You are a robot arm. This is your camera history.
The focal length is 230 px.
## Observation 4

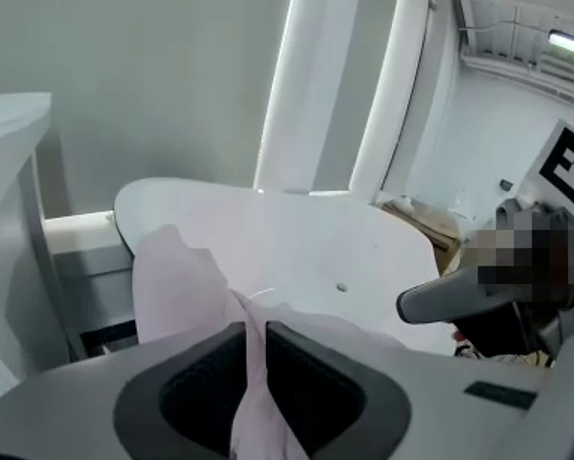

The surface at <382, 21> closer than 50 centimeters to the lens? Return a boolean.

False

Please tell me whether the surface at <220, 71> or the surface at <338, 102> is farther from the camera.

The surface at <338, 102>

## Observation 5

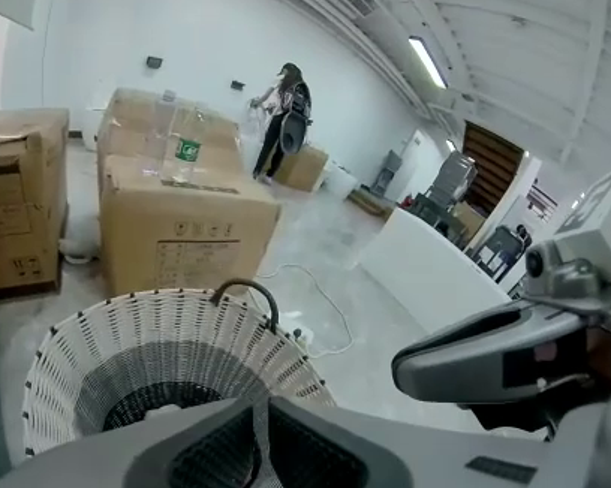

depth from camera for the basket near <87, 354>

22 centimeters

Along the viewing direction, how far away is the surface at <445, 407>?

100 centimeters

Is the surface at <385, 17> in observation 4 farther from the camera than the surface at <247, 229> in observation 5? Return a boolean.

True

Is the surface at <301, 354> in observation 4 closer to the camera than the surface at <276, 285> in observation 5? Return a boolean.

True

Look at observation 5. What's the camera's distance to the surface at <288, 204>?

253 centimeters

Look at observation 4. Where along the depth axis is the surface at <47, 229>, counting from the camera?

44 centimeters

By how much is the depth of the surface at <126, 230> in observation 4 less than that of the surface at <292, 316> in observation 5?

82 centimeters

